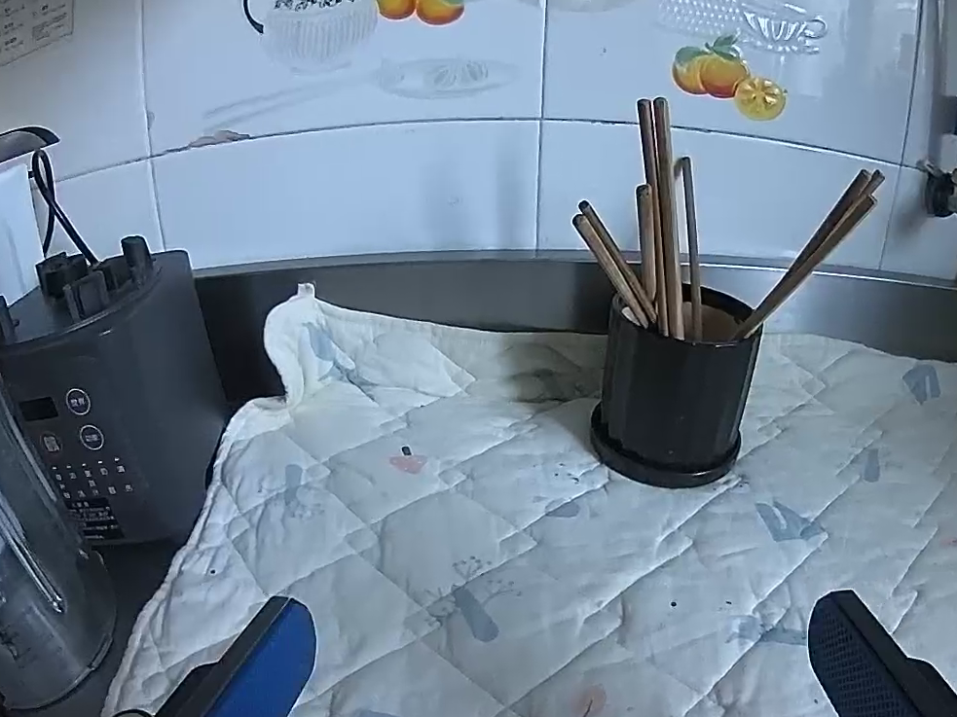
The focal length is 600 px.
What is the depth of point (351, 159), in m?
0.410
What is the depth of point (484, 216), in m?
0.450
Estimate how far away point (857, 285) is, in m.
0.483
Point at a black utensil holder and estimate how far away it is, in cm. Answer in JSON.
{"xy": [674, 399], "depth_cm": 37.6}
